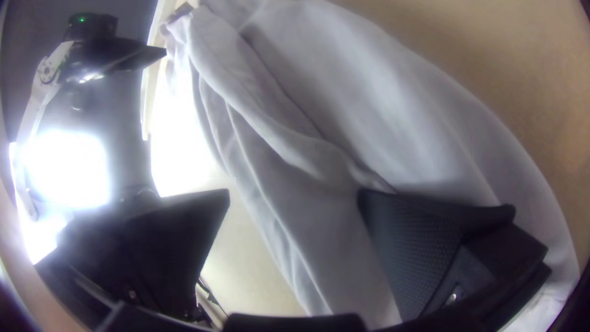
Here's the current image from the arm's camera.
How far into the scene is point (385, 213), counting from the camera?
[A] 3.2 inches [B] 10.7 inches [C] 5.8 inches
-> [A] 3.2 inches
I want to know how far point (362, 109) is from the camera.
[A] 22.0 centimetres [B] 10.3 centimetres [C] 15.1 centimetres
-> [B] 10.3 centimetres
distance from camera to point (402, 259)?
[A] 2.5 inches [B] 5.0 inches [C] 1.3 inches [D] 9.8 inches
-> [A] 2.5 inches
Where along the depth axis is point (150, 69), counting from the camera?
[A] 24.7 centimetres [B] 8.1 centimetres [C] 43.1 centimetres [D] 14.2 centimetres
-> [C] 43.1 centimetres
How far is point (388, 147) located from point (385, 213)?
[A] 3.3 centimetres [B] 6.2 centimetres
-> [A] 3.3 centimetres
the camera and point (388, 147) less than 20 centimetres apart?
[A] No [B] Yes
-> [B] Yes
